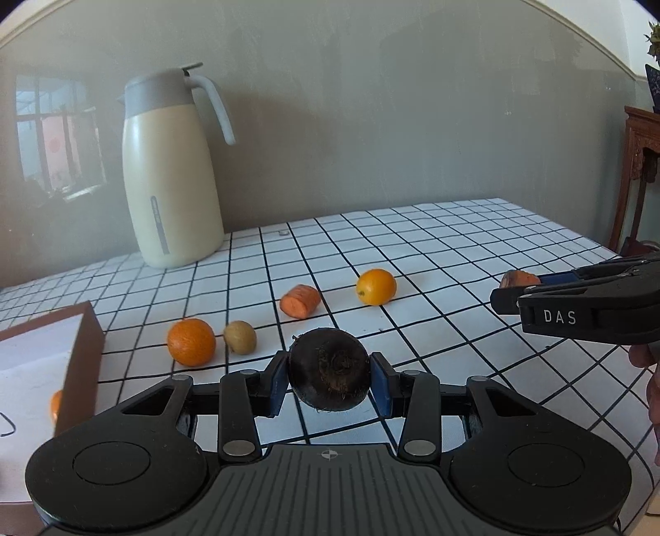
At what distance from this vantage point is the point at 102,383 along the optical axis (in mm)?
200

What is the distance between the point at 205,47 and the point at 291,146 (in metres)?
0.23

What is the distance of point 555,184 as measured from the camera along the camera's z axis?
2.128ft

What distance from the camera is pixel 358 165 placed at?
1.692 ft

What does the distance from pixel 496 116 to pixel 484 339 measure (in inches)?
22.16

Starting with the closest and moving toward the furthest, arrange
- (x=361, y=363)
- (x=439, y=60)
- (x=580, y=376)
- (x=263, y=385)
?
(x=263, y=385) → (x=361, y=363) → (x=580, y=376) → (x=439, y=60)

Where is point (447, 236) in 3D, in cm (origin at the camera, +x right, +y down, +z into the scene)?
(17.0, -7.0, 42.0)

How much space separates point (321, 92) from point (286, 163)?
13.7 centimetres

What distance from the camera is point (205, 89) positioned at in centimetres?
31.4

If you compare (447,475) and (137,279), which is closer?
(447,475)

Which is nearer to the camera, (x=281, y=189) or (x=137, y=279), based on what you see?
(x=137, y=279)

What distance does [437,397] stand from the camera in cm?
8.3

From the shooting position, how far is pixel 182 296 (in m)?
0.32

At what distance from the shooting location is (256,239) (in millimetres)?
450

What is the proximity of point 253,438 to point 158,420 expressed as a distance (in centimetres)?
2.6

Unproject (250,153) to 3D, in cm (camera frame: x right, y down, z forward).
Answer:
(-12.9, -21.5, 46.1)

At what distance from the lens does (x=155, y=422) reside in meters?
0.06

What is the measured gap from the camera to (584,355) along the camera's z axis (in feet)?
0.62

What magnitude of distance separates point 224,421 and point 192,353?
15.7 cm

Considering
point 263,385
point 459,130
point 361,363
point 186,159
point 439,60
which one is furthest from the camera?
point 459,130

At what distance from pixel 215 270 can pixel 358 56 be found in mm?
425

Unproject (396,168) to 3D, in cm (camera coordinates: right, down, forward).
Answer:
(12.4, -21.5, 53.5)

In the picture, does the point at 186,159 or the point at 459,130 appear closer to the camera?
the point at 186,159
